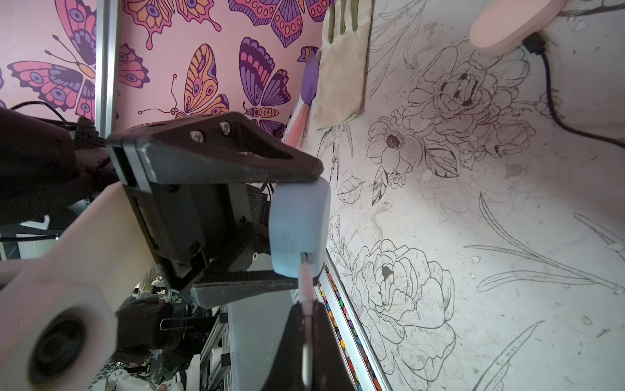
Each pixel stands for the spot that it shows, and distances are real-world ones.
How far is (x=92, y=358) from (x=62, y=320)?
1.7 centimetres

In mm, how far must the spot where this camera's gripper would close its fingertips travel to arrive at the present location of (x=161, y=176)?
88

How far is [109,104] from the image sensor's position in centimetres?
48.3

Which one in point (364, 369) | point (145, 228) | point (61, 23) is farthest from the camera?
point (61, 23)

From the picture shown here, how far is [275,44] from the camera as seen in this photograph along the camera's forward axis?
0.542 metres

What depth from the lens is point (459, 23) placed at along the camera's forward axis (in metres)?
0.237

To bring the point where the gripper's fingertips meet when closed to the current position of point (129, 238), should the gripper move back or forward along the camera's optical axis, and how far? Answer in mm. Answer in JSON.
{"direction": "forward", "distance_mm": 22}

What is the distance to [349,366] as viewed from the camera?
28.6 centimetres

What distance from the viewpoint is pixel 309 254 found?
0.106 metres

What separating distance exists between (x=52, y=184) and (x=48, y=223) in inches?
3.06

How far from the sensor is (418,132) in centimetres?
25.7

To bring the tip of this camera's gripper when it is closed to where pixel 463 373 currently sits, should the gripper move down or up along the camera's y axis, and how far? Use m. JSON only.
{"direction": "down", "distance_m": 0.093}

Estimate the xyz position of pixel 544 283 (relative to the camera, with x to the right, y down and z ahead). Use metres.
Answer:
(0.169, 0.061, 0.156)

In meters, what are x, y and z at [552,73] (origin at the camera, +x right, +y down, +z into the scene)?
(0.191, -0.085, 0.170)

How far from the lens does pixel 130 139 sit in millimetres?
97

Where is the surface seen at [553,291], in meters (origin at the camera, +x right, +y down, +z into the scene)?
(0.171, 0.064, 0.152)

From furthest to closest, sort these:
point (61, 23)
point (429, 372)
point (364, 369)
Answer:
point (61, 23)
point (364, 369)
point (429, 372)

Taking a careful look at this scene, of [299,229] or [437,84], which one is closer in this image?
[299,229]

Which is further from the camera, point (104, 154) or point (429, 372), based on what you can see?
point (429, 372)

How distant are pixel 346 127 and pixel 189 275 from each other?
309 millimetres

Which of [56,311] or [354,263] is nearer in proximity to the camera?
[56,311]

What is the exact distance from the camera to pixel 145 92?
0.512 m

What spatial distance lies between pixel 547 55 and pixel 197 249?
0.966ft

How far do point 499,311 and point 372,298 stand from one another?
5.07 inches

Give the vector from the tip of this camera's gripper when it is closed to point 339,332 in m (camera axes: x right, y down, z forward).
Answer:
(0.045, 0.135, 0.216)

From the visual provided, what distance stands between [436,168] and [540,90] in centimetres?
9.3

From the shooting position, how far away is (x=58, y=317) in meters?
0.071
